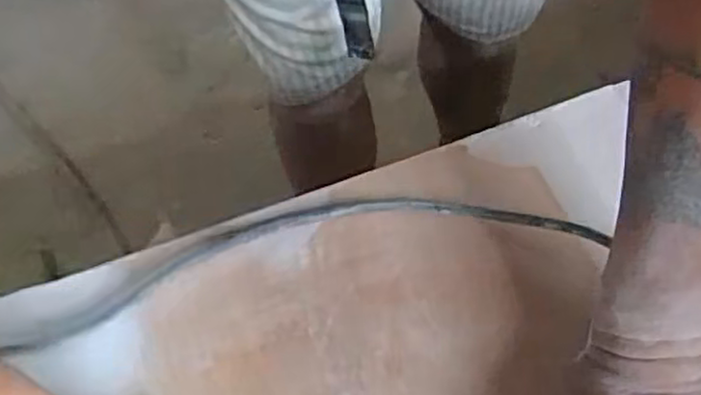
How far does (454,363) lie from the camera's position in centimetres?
37.1

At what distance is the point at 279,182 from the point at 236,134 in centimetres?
12.0

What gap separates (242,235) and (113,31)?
1073 mm

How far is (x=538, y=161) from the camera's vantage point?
42.9 cm

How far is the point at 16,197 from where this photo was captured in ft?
4.326

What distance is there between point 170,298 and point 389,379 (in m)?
0.133

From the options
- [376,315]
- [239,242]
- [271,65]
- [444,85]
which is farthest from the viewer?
[444,85]

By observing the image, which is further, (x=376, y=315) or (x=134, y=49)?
(x=134, y=49)

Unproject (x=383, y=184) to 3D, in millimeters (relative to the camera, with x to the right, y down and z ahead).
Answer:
(22, -7, 441)

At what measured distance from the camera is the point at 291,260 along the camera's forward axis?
0.422 metres

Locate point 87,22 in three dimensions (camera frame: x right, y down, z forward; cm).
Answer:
(-44.8, -30.3, 142.5)

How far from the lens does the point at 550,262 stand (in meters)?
0.389

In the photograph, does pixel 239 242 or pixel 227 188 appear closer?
pixel 239 242

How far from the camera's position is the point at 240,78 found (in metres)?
1.315

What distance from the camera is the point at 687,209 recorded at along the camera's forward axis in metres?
0.252

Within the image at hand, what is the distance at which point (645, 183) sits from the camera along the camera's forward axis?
10.38 inches

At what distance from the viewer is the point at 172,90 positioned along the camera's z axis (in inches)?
52.67

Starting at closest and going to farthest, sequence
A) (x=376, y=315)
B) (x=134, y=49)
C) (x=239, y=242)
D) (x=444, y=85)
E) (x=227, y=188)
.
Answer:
(x=376, y=315), (x=239, y=242), (x=444, y=85), (x=227, y=188), (x=134, y=49)

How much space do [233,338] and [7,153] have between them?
1098 millimetres

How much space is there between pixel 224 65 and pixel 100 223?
1.091 ft

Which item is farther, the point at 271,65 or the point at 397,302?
the point at 271,65

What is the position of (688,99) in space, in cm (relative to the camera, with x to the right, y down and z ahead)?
(11.1, -3.3, 22.3)

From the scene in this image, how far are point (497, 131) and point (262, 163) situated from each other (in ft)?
2.701
